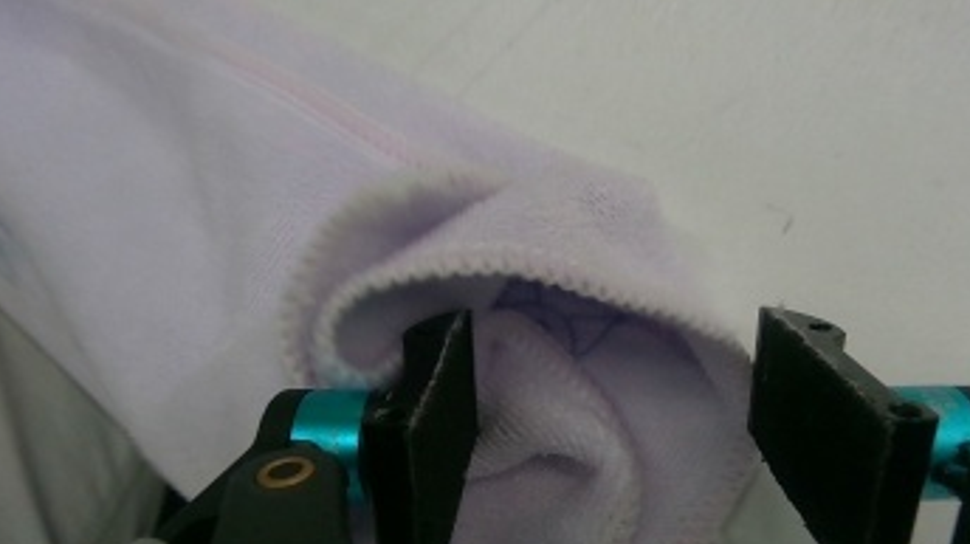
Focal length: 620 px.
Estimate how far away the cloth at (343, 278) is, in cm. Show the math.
True span: about 11.0 cm
Endpoints: (164, 475), (487, 121)
Span in the image = sqrt((487 - 164)^2 + (475 - 121)^2) = 479 px
Distance from the camera = focal length * true span / span in the image = 620 * 11.0 / 479 = 14.2 cm
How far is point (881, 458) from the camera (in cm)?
6.4
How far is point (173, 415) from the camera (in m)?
0.122
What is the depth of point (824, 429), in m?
0.075
